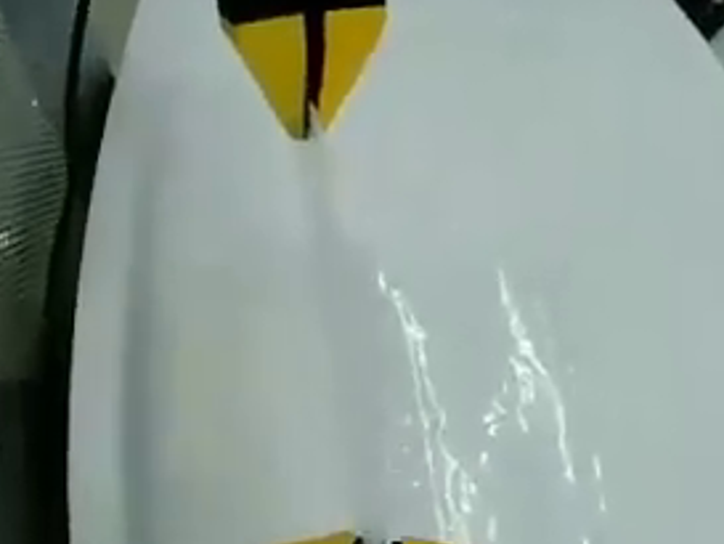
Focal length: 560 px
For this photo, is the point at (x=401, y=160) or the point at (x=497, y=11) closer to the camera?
The point at (x=401, y=160), it seems.
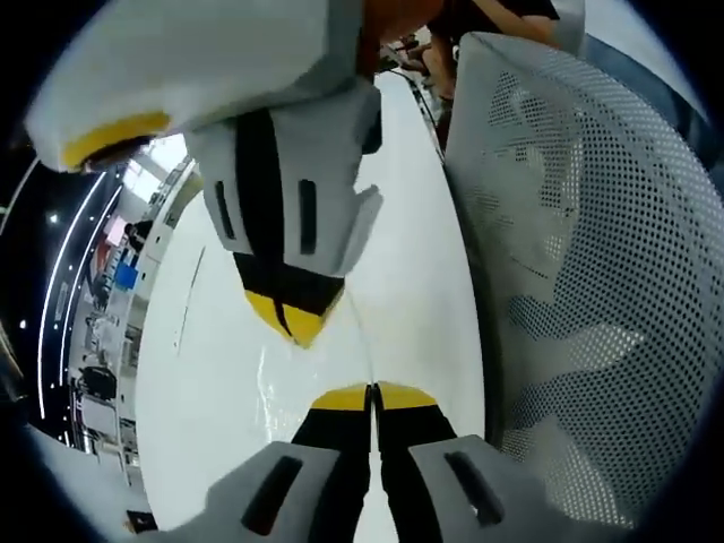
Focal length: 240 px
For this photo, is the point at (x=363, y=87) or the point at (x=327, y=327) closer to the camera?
The point at (x=363, y=87), it seems.
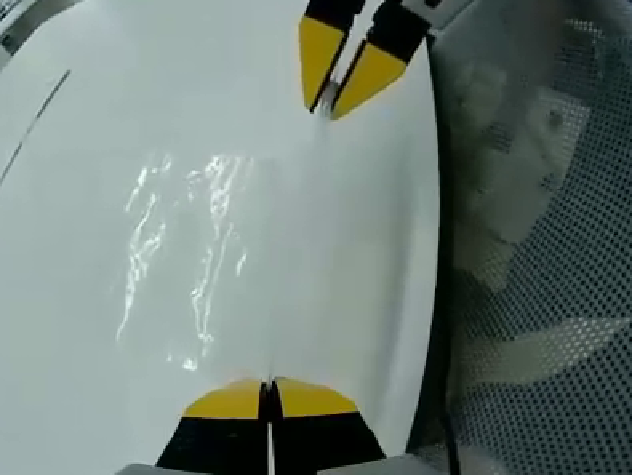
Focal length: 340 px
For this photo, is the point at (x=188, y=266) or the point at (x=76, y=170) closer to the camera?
The point at (x=188, y=266), it seems.
